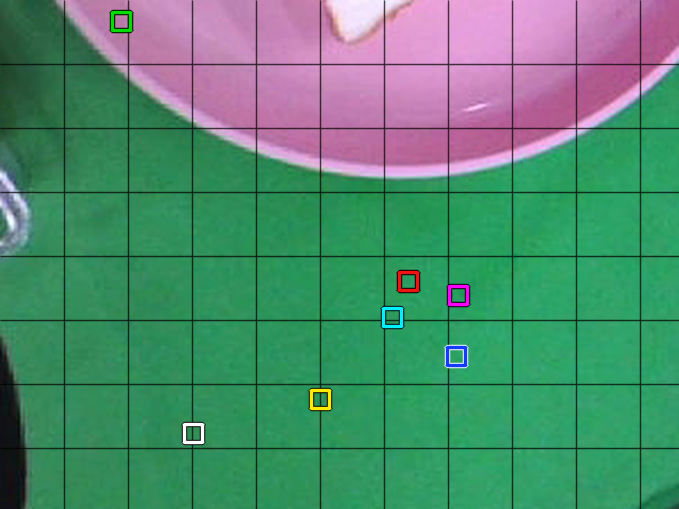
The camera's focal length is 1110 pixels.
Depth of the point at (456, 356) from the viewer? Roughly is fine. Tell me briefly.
About 353 millimeters from the camera.
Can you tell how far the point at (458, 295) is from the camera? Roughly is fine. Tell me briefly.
About 348 millimeters from the camera.
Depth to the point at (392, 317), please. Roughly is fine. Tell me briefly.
Close to 348 millimeters.
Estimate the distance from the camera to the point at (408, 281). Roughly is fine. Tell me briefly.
Looks like 345 millimeters.
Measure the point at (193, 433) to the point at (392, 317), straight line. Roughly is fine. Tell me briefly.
~68 millimeters
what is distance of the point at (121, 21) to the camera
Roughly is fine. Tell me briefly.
About 290 millimeters.
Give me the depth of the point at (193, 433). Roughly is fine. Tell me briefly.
The camera is 352 millimeters from the point at (193, 433).
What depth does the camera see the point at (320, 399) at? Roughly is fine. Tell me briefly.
It's about 353 millimeters away.
